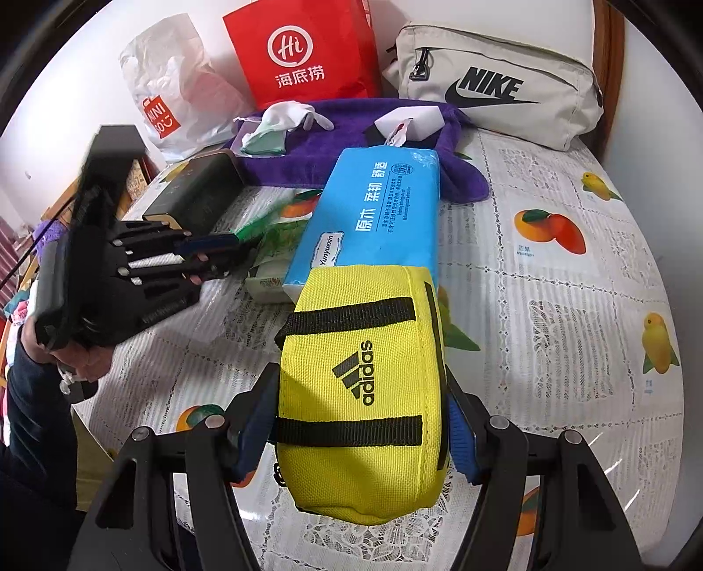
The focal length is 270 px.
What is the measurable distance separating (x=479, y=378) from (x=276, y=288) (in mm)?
156

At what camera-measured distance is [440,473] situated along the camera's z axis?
7.6 centimetres

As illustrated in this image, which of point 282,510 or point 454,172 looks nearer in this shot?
point 282,510

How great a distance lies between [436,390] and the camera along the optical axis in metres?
0.089

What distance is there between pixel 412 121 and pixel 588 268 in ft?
0.789

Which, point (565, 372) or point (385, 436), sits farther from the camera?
point (565, 372)

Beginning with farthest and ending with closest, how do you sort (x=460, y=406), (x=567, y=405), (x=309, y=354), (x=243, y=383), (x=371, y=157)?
(x=371, y=157)
(x=243, y=383)
(x=567, y=405)
(x=309, y=354)
(x=460, y=406)

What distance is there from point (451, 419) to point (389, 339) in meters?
0.039

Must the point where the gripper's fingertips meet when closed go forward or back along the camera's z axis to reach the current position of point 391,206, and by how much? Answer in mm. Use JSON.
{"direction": "forward", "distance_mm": 35}

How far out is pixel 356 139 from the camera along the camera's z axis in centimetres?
33.0

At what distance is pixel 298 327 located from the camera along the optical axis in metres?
0.117

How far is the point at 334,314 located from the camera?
0.378ft

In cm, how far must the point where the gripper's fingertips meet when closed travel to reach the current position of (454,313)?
9.1

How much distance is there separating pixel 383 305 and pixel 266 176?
27.0 cm

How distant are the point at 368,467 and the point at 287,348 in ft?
0.196

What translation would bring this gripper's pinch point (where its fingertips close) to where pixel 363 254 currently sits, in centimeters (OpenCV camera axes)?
(0.2, -6.1, 2.0)

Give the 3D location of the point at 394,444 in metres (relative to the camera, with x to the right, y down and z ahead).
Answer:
(0.013, 0.050, 0.082)

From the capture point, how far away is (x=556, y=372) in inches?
5.74

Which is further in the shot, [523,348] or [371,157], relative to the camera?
[371,157]

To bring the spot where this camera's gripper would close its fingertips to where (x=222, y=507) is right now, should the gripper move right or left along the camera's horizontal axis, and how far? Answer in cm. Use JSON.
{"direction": "left", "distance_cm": 3.2}

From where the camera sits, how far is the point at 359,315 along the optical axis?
11.2 cm

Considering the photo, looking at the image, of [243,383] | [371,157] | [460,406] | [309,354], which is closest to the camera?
[460,406]

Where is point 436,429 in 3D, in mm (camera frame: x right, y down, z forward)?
(27, 44, 81)

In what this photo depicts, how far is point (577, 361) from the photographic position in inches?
5.71

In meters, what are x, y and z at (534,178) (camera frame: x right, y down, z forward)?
(0.215, -0.146, 0.253)

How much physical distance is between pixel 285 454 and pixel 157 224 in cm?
20.5

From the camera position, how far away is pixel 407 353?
99 millimetres
